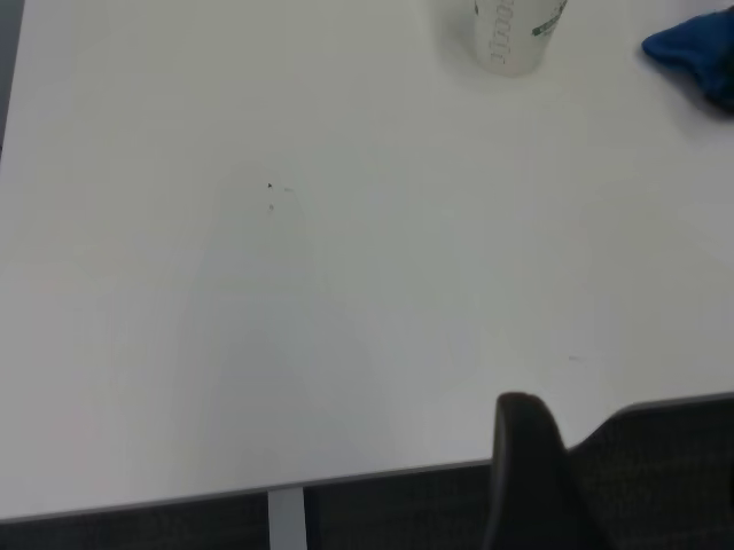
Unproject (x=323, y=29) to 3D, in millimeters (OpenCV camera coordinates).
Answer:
(-47, -235, 652)

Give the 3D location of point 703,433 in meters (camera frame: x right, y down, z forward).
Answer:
(0.654, 0.300, 1.411)

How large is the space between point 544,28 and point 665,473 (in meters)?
1.083

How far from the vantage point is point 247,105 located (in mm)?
615

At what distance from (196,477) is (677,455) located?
118.3 cm

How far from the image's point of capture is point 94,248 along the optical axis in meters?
0.556

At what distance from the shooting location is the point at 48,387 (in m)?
0.505

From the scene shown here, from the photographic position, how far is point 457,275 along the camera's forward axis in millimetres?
534

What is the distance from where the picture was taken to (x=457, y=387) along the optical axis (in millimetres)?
495

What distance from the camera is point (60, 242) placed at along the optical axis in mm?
559

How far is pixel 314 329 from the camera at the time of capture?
51.9 centimetres

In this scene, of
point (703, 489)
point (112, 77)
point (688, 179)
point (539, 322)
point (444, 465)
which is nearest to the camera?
point (444, 465)

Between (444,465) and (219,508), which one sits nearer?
(444,465)

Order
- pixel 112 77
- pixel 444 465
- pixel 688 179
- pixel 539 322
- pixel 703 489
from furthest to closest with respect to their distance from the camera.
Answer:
pixel 703 489, pixel 112 77, pixel 688 179, pixel 539 322, pixel 444 465

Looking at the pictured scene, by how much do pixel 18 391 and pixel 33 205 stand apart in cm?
15.9

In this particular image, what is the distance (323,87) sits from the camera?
622 mm

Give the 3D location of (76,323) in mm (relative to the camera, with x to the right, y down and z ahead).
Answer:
(-222, 30, 527)

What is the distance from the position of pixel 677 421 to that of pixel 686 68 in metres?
0.995

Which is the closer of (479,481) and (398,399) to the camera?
(398,399)

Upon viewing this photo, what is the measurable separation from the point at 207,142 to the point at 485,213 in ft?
0.796

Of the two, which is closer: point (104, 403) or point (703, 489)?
point (104, 403)

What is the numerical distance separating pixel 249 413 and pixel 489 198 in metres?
0.251

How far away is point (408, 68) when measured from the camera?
2.060 ft
